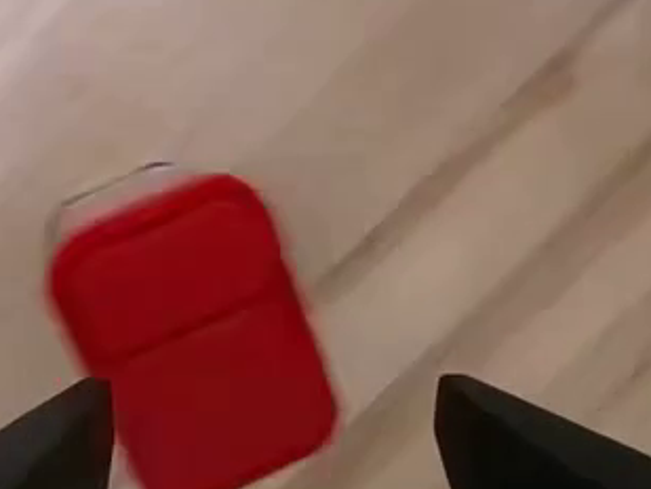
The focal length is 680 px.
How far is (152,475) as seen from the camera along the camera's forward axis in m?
0.133

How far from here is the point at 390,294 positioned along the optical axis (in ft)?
0.779

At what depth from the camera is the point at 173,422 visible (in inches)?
5.22

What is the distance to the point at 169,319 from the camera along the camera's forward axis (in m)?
0.129

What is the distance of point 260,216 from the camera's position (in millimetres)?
134

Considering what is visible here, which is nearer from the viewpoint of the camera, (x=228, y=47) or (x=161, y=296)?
(x=161, y=296)

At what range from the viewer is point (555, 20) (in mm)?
243

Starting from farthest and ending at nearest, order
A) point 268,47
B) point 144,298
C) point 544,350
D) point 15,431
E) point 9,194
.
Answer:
point 544,350, point 268,47, point 9,194, point 144,298, point 15,431

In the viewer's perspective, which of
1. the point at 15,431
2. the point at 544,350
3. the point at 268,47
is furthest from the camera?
the point at 544,350

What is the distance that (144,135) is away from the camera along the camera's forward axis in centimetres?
20.0

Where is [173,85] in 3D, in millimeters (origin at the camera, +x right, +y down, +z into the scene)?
(-45, -47, 201)

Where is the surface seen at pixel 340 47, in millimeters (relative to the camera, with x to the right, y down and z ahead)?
(3, -60, 218)

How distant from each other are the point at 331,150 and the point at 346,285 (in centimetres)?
4.4

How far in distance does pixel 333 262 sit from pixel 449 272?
0.140 ft

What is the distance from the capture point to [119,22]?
192 mm

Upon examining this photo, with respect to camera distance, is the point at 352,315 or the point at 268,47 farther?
the point at 352,315

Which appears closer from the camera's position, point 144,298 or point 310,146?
point 144,298

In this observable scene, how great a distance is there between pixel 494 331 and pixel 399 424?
0.047 meters

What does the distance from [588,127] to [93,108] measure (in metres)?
0.167

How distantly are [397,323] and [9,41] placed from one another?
0.152 metres

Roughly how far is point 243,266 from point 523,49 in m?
0.150

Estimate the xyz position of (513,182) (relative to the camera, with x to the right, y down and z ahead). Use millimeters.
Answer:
(62, -20, 248)

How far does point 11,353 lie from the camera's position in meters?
0.194
